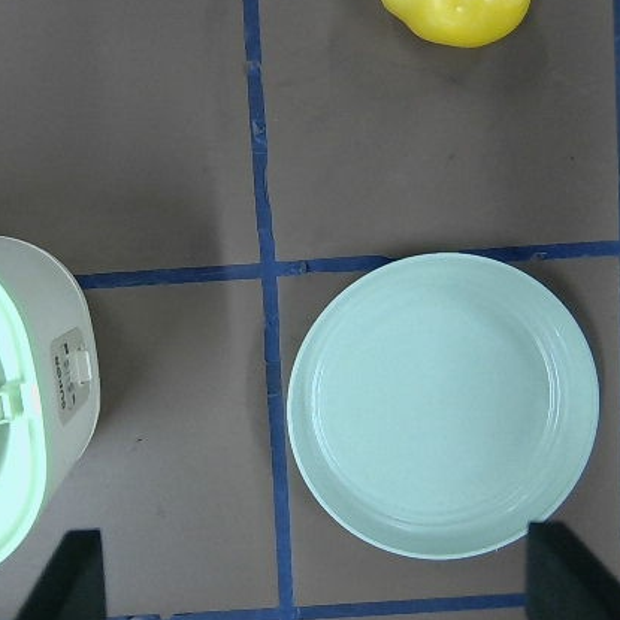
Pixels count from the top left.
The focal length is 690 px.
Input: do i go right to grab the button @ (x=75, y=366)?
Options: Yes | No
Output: No
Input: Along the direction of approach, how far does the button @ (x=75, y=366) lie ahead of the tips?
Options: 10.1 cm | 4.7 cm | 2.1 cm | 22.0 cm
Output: 22.0 cm
